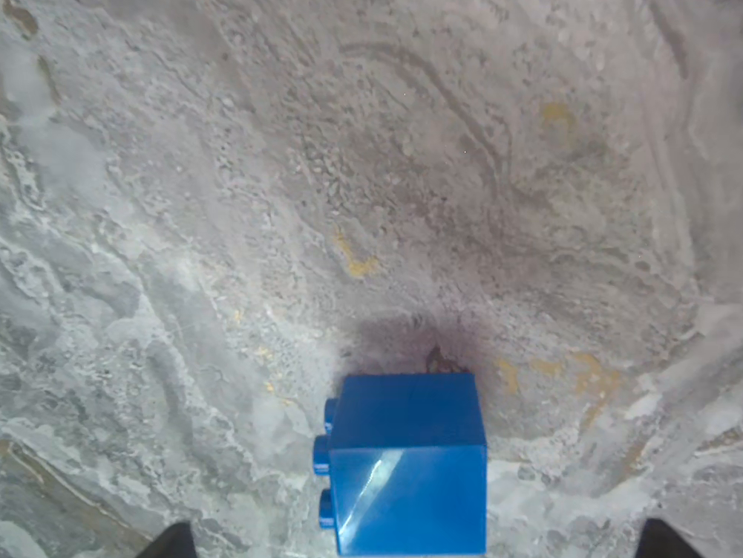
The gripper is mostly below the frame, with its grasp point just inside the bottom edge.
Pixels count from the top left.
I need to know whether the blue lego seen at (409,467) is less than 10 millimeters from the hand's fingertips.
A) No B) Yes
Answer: A
